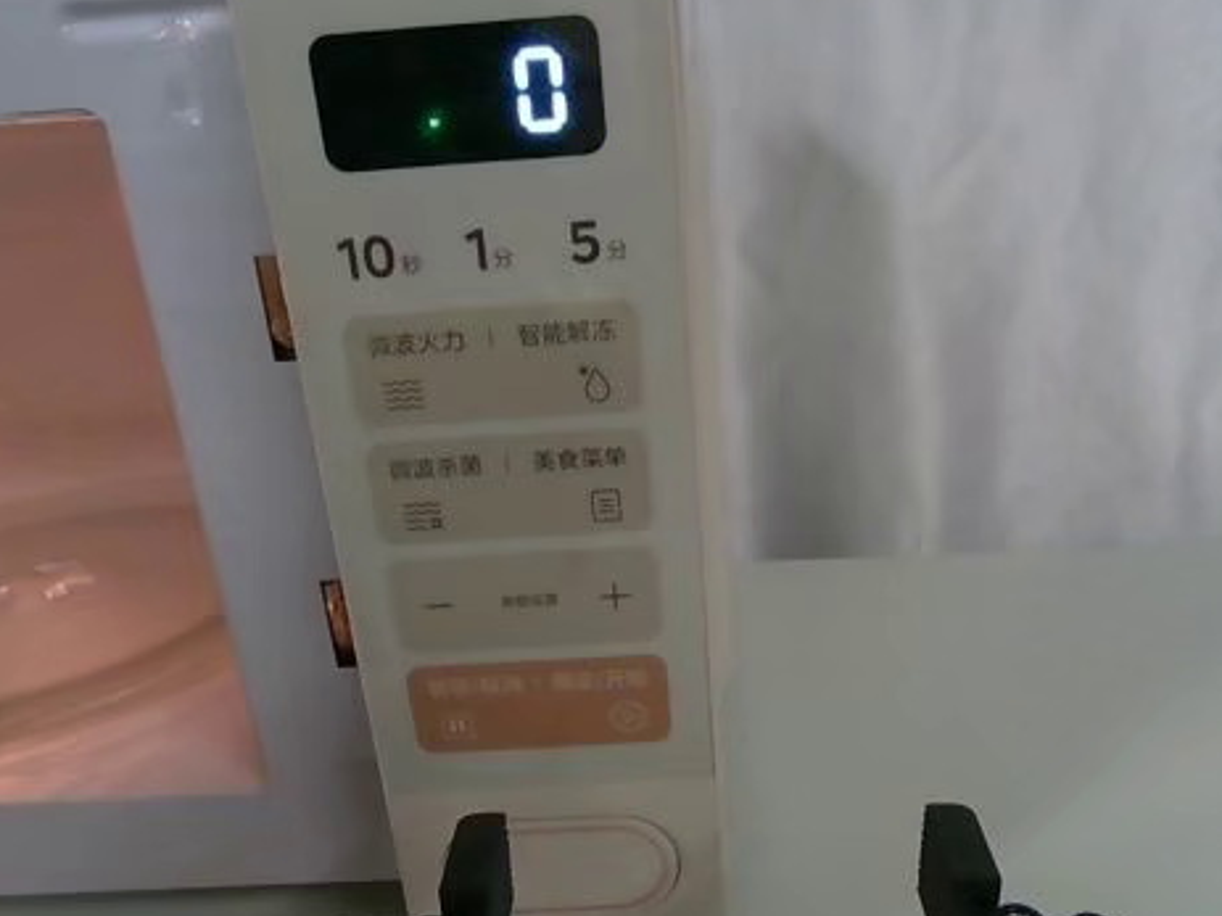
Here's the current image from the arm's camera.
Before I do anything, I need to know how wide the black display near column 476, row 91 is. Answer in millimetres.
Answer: 23 millimetres.
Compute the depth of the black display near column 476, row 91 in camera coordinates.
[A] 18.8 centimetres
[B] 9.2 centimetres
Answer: A
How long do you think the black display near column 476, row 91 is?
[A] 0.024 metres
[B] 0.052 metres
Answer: B
